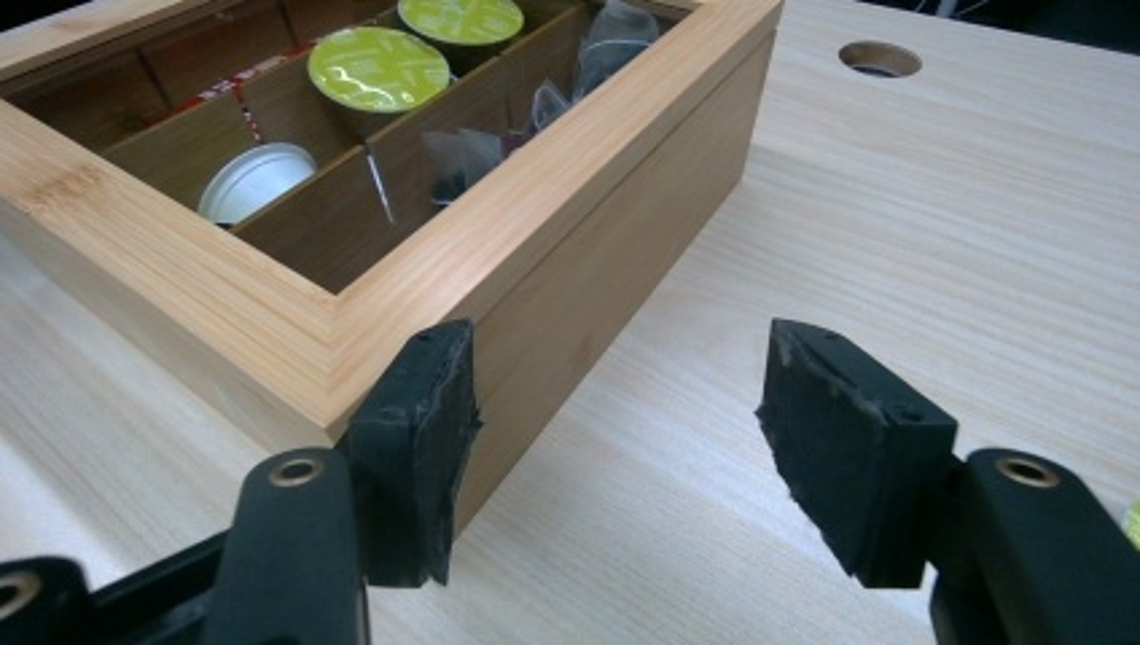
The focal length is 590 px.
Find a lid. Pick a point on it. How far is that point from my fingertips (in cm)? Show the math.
Where the fingertips would meet: pixel (615, 356), depth ≈ 11.2 cm
Lid: pixel (377, 71), depth ≈ 22.7 cm
Ahead = object depth - fingertip depth = 22.7 - 11.2 = 11.5 cm
Right of the fingertips ≈ -8.3 cm
Down from the fingertips ≈ -10.4 cm
Total distance = √(ahead² + right² + down²) = √(11.5² + (-8.3)² + (-10.4)²) = 17.6 cm
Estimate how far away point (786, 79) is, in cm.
35.6
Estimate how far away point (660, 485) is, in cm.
18.8
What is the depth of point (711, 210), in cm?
26.8
